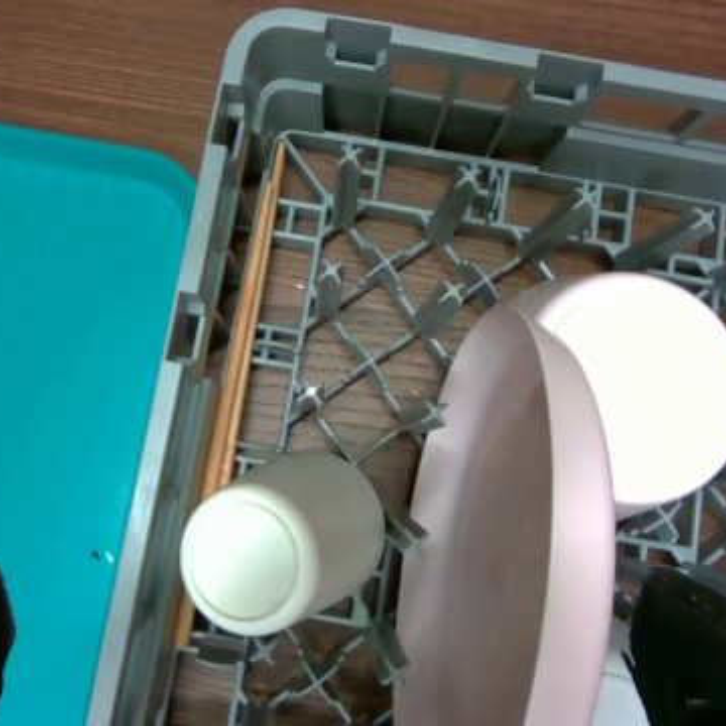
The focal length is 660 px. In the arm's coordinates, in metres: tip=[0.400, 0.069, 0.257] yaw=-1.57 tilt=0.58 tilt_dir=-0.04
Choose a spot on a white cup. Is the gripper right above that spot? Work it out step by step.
White cup: at (281, 537)
Where the gripper would land: (309, 512)
Gap right in the image ≈ -0.011 m
Gap up in the image ≈ -0.009 m
Image right, in the arm's axes = (cos(yaw), sin(yaw)) = (cos(-1.57), sin(-1.57)) = (0.001, -1.000)
Image up, in the arm's axes = (-sin(yaw), cos(yaw)) = (1.000, 0.001)
Move = gap right * image right + gap up * image up = -0.011 * (0.001, -1.000) + (-0.009) * (1.000, 0.001) = (-0.009, 0.011) m
Target = tip + move = (0.400, 0.069) + (-0.009, 0.011) = (0.391, 0.080) m
Length of the move = sqrt((-0.009)^2 + 0.011^2) = 0.014 m
Lined up (within 0.02 m)? 0.014 < 0.02, so yes
